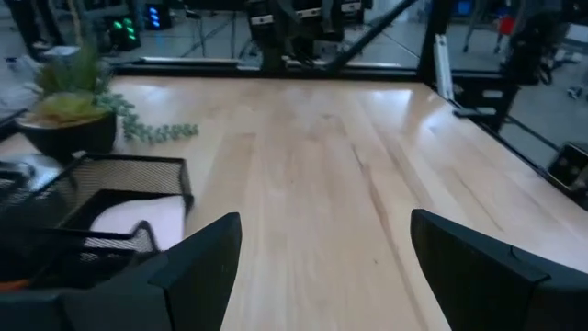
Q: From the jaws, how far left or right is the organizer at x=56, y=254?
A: 7.0 in left
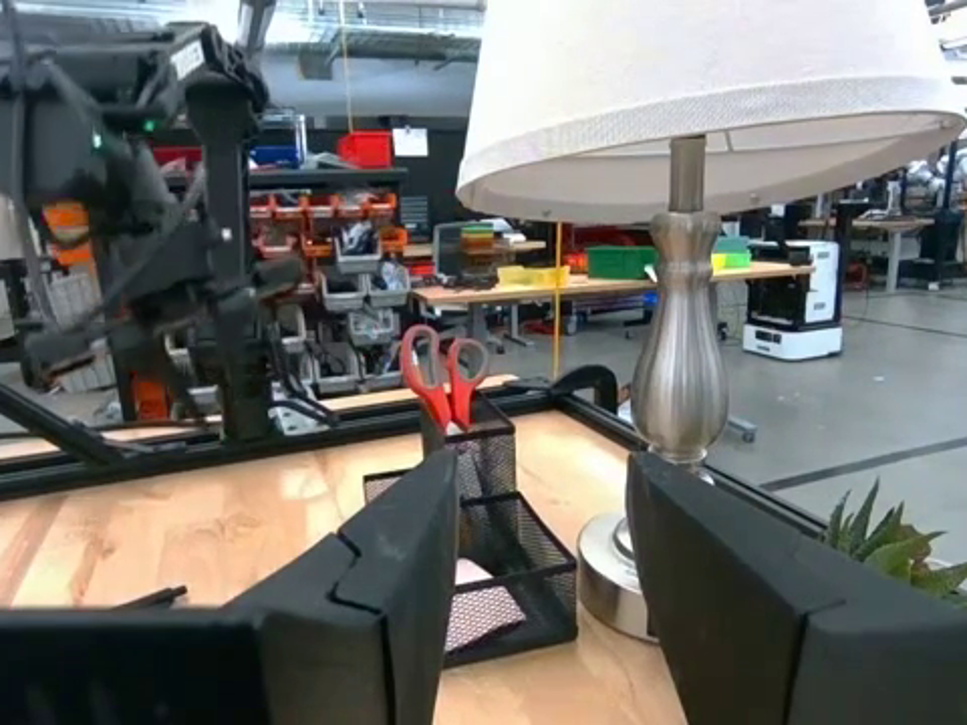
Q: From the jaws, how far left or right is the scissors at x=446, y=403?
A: 1.5 in left
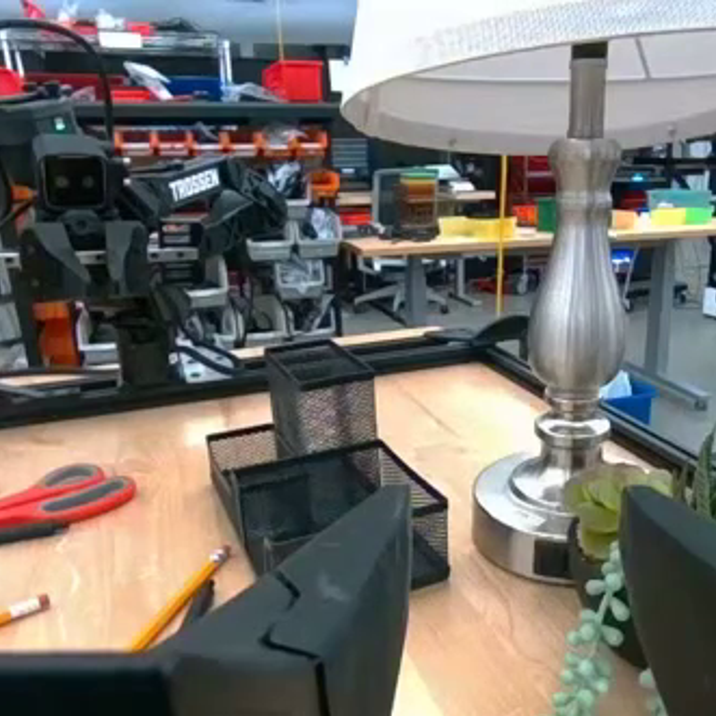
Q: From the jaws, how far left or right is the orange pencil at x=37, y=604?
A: 9.6 in left
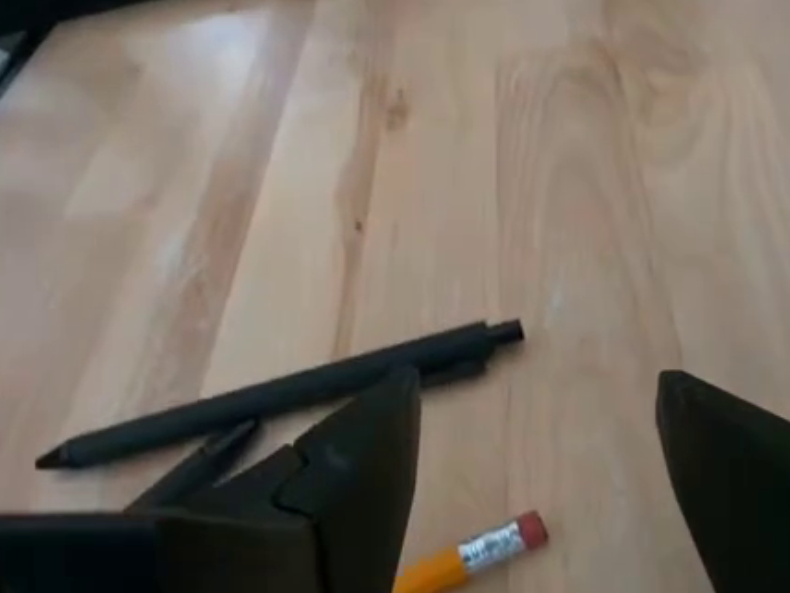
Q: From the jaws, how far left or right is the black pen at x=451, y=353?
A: 0.7 in left
